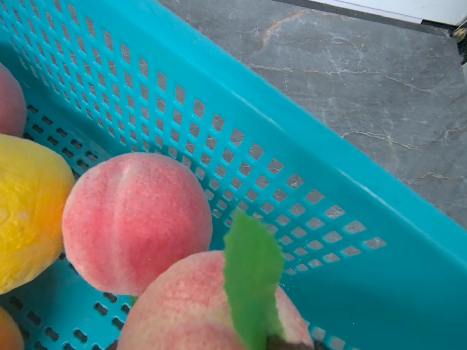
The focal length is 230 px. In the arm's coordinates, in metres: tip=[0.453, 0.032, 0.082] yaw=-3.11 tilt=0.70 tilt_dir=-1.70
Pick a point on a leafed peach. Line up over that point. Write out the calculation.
Leafed peach: at (197, 331)
Going straight down, the gripper lands at: (218, 329)
Offset right in the picture ~ -0.011 m
Offset up in the picture ~ 0.009 m
Picture right, in the arm's axes = (cos(yaw), sin(yaw)) = (cos(-3.11), sin(-3.11)) = (-1.000, -0.032)
Picture up, in the arm's axes = (-sin(yaw), cos(yaw)) = (0.032, -1.000)
Move = offset right * picture right + offset up * picture up = -0.011 * (-1.000, -0.032) + 0.009 * (0.032, -1.000) = (0.011, -0.009) m
Target = tip + move = (0.453, 0.032) + (0.011, -0.009) = (0.464, 0.023) m
Length of the move = sqrt(0.011**2 + (-0.009)**2) = 0.014 m
Lined up already (within 0.02 m)? 0.014 < 0.02, so yes
